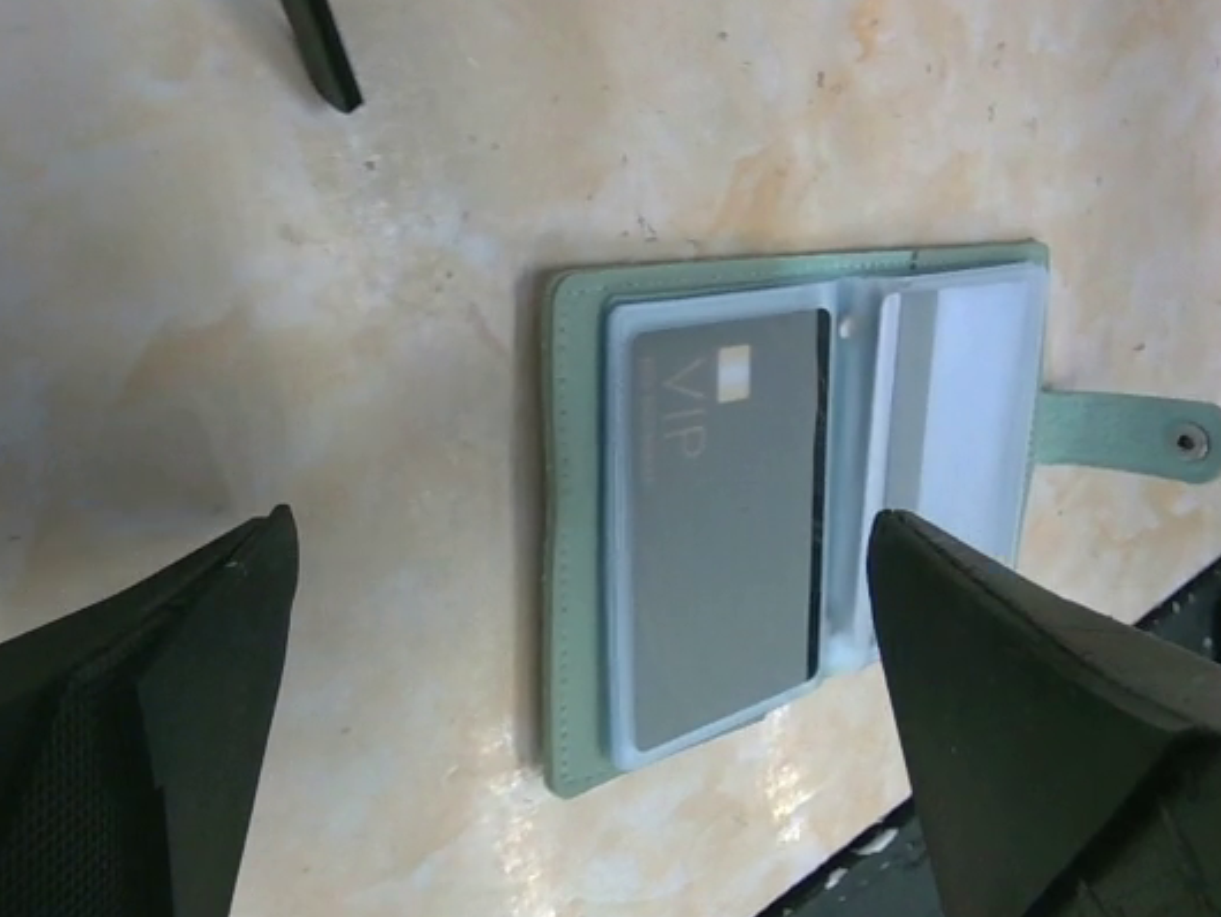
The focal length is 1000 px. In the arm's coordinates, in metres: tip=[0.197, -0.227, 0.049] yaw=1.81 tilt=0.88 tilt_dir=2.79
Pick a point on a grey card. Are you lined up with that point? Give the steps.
Grey card: pixel (724, 452)
Spot straight below the gripper: (467, 487)
Error right in the image ≈ 0.053 m
Error up in the image ≈ 0.002 m
Image right, in the arm's axes = (cos(yaw), sin(yaw)) = (cos(1.81), sin(1.81)) = (-0.237, 0.972)
Image up, in the arm's axes = (-sin(yaw), cos(yaw)) = (-0.972, -0.237)
Move = error right × image right + error up × image up = 0.053 × (-0.237, 0.972) + 0.002 × (-0.972, -0.237) = (-0.015, 0.051) m
New position = tip + move = (0.197, -0.227) + (-0.015, 0.051) = (0.182, -0.176) m
Distance to move = √((-0.015)² + 0.051²) = 0.053 m
Lined up (within 0.02 m)? 0.053 ≥ 0.02, so no
